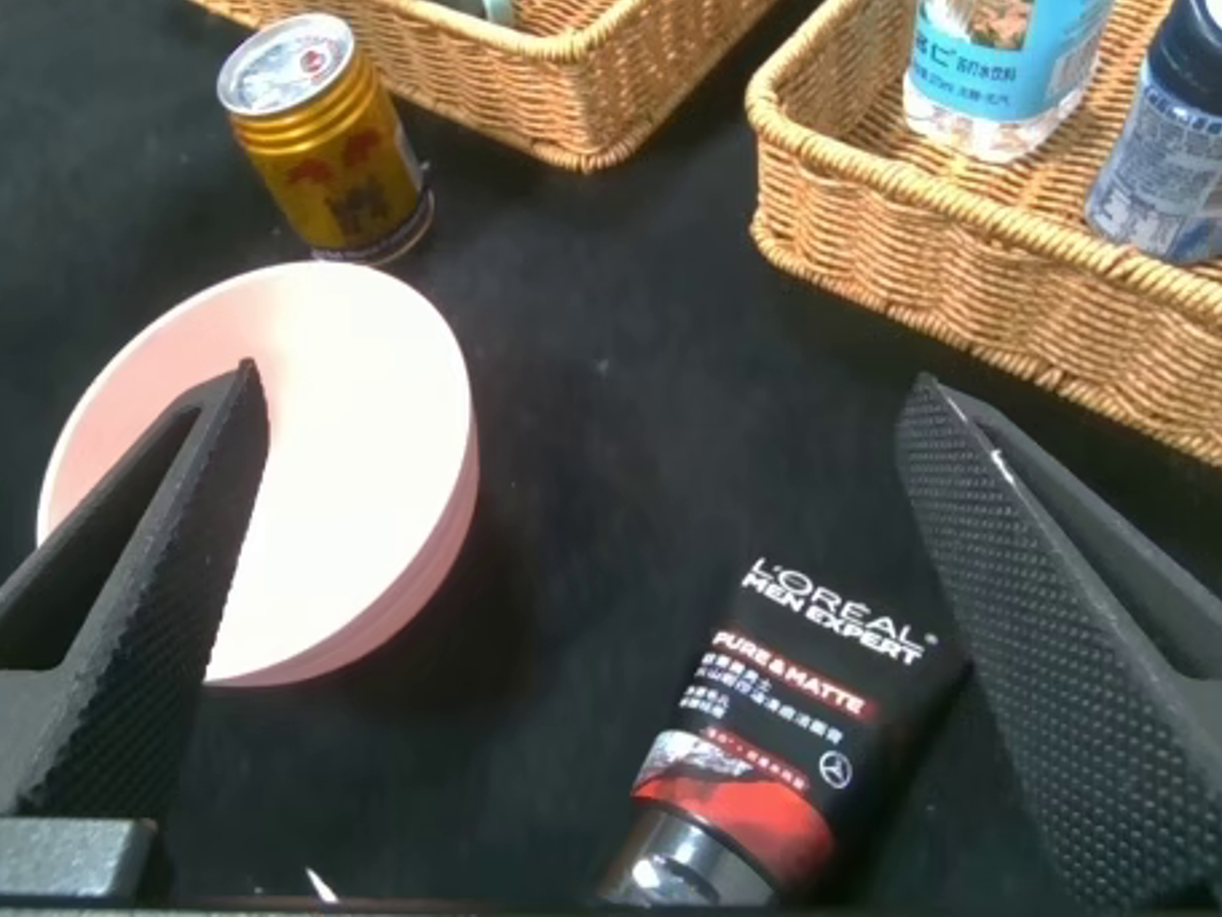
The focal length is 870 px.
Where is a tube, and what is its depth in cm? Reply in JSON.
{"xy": [824, 679], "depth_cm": 24.8}
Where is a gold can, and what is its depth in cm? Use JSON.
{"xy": [317, 127], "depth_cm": 34.3}
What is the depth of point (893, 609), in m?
0.27
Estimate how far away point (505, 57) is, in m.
0.37
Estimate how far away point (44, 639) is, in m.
0.09
